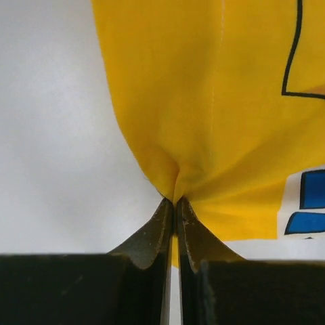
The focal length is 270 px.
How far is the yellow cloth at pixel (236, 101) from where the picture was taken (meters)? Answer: 0.117 m.
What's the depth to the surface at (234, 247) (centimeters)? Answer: 17.3 cm.
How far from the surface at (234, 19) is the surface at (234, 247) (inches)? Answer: 5.4 in.
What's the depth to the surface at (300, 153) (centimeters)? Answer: 12.6 cm.
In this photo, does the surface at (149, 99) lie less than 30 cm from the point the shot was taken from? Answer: Yes.
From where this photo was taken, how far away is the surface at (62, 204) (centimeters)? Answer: 16.7 cm.
